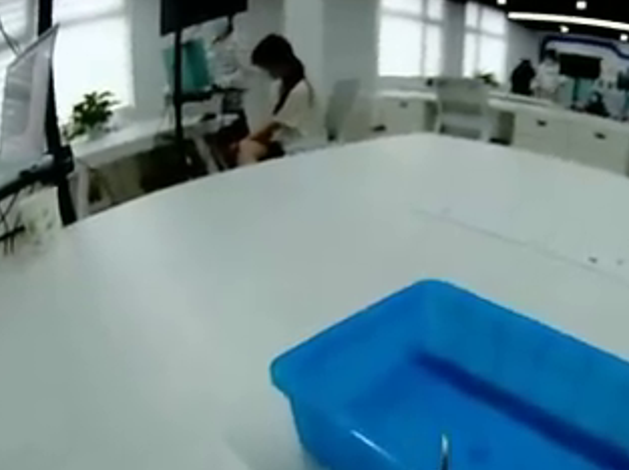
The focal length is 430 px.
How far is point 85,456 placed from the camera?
202mm

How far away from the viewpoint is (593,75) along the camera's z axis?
4.221 meters

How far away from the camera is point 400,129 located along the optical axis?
11.049ft

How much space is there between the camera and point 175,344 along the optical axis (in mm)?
301

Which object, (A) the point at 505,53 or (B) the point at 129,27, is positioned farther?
(A) the point at 505,53

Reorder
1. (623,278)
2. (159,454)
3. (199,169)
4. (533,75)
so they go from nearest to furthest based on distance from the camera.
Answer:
(159,454)
(623,278)
(199,169)
(533,75)

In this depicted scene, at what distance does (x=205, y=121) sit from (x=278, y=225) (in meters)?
1.892

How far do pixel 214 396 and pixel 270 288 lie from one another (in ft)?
0.447

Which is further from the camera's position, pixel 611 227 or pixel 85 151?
pixel 85 151

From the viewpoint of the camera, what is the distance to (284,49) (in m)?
2.065

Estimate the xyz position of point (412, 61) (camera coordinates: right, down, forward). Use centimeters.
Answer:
(120.0, -242.1, 539.0)

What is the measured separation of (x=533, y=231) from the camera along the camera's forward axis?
450 millimetres

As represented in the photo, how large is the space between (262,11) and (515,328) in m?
5.117

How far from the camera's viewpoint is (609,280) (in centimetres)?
33.3

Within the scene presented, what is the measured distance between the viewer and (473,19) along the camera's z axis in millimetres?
5303

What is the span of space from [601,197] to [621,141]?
1918mm

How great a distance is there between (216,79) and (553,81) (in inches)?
183.35

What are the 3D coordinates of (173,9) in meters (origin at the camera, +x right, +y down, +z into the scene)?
(-0.706, -1.065, 1.718)

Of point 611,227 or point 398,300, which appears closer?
point 398,300

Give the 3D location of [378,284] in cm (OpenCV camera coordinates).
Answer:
(5.4, 4.2, 35.6)

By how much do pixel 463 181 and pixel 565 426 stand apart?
1.739 feet

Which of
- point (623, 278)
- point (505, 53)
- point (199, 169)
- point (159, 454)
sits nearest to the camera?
point (159, 454)

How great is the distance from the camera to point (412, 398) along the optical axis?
221 mm
